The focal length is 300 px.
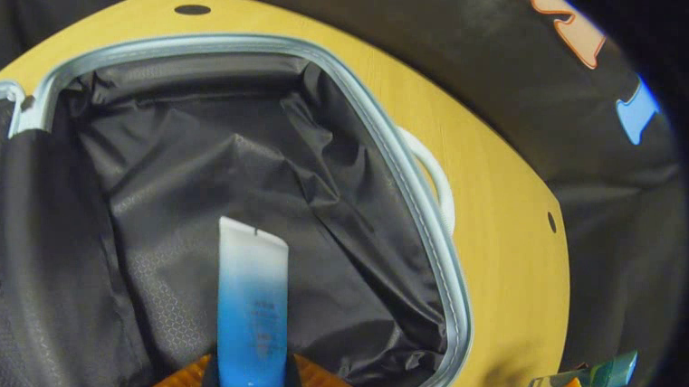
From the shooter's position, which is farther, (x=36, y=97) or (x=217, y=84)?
(x=217, y=84)

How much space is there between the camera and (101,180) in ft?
0.441

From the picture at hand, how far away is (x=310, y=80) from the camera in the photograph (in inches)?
9.42

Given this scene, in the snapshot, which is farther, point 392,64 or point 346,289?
point 392,64

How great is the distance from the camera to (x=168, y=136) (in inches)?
6.71

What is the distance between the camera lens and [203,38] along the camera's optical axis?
0.164m

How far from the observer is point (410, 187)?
19.9cm

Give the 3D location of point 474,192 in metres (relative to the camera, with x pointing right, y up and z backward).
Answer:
(0.177, 0.010, -0.364)

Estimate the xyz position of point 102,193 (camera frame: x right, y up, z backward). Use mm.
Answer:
(-144, 7, -132)

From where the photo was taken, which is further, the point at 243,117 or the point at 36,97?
the point at 243,117

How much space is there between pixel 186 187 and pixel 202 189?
1.1 cm

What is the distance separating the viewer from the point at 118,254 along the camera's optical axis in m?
0.122

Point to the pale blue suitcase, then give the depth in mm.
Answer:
(437, 250), 186 mm

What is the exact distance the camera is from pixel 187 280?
5.40 inches

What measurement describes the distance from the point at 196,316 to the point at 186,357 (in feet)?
0.096

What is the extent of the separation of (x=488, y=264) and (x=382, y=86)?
0.281 metres

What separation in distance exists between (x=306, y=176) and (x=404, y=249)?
9.1 cm

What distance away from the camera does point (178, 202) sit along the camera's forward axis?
6.11 inches
